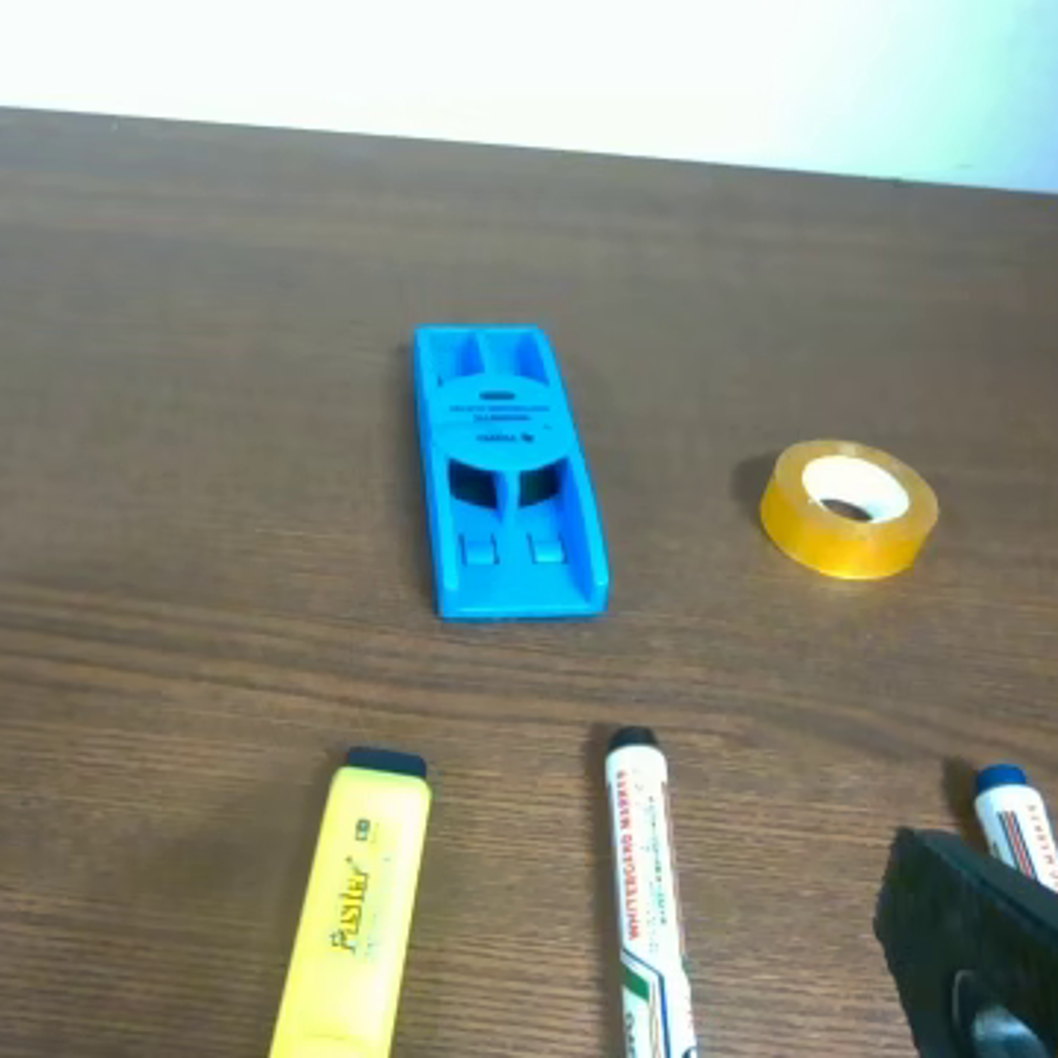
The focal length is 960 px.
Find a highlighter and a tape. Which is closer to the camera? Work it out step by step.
Highlighter: pixel (351, 938), depth: about 21.7 cm
Tape: pixel (853, 509), depth: about 33.8 cm
Compare the depths: 21.7 < 33.8
Closer to the camera: highlighter
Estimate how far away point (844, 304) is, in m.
0.468
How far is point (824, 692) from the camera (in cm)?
29.3
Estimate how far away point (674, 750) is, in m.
0.274
